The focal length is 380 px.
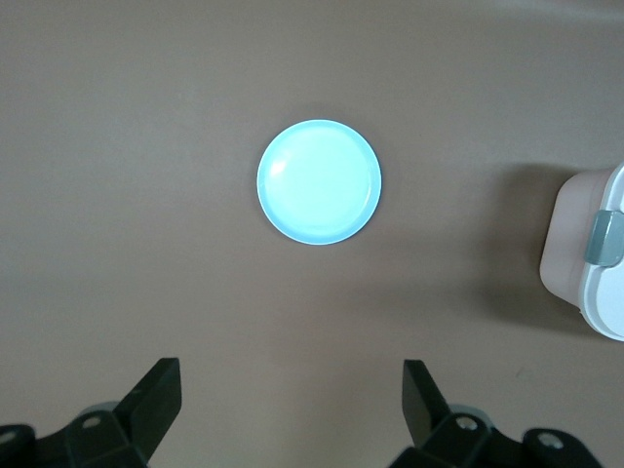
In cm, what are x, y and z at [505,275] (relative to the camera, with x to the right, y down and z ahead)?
(30.4, 5.9, 60.0)

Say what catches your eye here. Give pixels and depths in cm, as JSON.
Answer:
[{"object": "light-blue plate", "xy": [319, 183], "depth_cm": 57.8}, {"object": "box", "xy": [590, 258], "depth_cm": 44.5}]

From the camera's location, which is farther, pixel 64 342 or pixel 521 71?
pixel 64 342

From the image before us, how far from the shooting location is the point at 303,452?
0.635m

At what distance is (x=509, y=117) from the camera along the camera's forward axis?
1.872 feet

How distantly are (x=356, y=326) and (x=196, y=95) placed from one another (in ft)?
1.425

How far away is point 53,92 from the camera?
562 mm

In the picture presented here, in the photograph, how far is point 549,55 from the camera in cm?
56.0

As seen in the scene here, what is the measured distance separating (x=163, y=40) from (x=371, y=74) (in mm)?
313

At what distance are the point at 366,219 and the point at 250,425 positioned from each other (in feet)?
1.287

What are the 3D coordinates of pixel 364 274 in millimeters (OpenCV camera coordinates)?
(77, 57, 598)

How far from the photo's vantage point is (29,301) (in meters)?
0.601

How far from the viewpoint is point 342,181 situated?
0.578 metres

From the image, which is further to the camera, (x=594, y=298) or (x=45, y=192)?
(x=45, y=192)

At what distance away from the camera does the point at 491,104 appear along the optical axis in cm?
56.8

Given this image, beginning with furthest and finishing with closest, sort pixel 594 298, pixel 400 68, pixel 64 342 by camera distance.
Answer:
pixel 64 342, pixel 400 68, pixel 594 298

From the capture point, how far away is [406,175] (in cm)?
58.1

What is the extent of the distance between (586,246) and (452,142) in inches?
9.00
